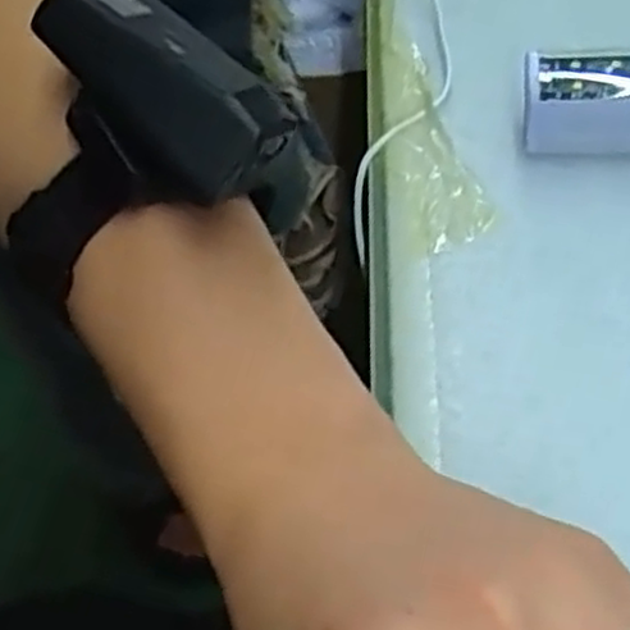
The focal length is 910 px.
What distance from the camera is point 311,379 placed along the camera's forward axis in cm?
25.9

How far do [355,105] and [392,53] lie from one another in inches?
18.28

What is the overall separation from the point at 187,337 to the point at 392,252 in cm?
11.7

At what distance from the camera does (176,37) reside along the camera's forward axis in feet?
0.816

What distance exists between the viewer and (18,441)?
1.052 m

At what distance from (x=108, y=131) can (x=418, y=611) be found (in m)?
0.147

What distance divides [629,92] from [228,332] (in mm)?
184

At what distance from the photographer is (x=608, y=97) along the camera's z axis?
13.29 inches

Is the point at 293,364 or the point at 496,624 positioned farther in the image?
the point at 293,364

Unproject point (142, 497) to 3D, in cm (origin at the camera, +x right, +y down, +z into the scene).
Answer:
(-18.0, 19.5, 103.6)

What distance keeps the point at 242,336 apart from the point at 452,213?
12.4 cm

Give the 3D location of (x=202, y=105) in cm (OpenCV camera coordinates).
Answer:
(-2.8, -5.3, 23.8)

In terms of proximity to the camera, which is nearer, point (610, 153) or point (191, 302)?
point (191, 302)

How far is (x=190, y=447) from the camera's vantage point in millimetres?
250

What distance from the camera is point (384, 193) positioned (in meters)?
0.368

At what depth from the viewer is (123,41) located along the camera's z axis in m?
0.243

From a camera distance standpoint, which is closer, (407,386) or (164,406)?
(164,406)

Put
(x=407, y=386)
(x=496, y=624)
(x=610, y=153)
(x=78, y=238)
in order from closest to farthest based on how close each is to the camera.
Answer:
(x=496, y=624), (x=78, y=238), (x=407, y=386), (x=610, y=153)

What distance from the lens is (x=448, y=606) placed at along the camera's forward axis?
185mm

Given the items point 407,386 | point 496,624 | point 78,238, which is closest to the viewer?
point 496,624

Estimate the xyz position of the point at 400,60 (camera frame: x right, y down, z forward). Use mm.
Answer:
(38, -114, 406)

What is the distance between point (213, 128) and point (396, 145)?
6.07 inches

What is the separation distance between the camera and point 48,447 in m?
1.049
